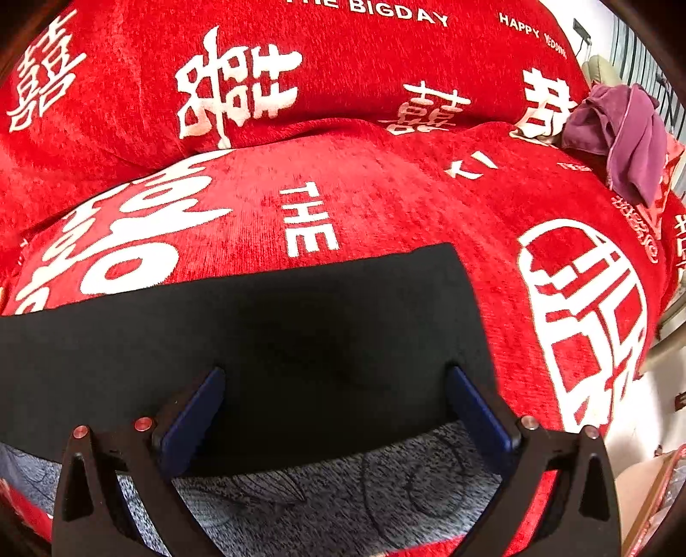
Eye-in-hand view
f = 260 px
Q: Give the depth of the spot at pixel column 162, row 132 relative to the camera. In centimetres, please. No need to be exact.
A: It's about 26 cm away.
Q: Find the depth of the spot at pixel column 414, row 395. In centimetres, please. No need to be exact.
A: I'd estimate 11 cm.
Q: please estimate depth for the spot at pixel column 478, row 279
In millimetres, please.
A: Roughly 160 mm from the viewpoint.
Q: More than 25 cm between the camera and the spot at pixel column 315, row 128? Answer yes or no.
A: yes
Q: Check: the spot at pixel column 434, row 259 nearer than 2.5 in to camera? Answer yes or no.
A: no
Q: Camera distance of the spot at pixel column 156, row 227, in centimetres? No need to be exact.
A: That's 20 cm.
